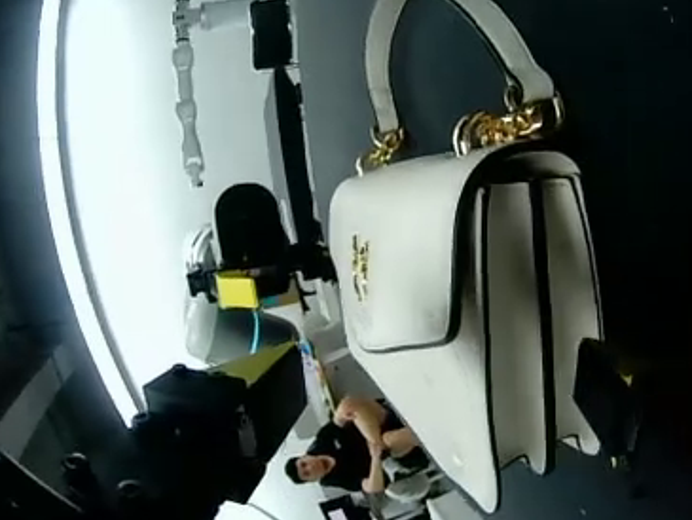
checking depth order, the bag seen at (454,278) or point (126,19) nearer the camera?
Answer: I'd say the bag seen at (454,278).
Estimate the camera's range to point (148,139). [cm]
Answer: Somewhere near 259.9 cm.
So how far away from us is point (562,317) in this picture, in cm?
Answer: About 11.9 cm from the camera.
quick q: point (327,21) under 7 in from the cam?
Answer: no
